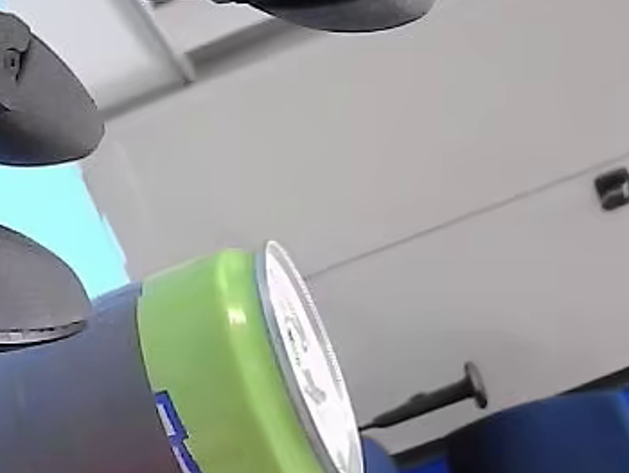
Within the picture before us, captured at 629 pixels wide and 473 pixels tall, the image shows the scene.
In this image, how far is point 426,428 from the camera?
277.5 cm

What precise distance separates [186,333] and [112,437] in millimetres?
24

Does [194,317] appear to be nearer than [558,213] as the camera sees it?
Yes

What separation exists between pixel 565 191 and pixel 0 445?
2.45 m

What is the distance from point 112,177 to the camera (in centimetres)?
262.5

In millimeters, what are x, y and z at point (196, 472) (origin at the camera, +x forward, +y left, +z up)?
(218, 21, -43)

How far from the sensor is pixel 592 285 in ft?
8.71

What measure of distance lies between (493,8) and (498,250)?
1.714ft

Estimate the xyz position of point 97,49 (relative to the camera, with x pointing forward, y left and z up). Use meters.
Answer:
(2.557, 0.458, 0.398)

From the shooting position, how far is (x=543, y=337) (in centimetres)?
268.9

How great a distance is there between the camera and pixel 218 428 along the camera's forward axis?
217 millimetres

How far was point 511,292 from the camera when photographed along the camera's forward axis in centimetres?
265.6

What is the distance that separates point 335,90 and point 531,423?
0.80 m

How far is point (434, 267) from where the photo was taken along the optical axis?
2640 millimetres

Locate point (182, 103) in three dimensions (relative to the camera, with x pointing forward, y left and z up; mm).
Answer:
(2580, 278, 281)

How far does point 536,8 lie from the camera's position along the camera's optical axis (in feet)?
8.24

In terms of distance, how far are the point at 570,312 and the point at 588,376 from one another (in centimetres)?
16.8

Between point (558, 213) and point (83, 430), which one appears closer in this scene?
point (83, 430)

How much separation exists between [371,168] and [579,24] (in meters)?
0.55

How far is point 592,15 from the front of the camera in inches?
98.81

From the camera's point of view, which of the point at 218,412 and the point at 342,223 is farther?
the point at 342,223
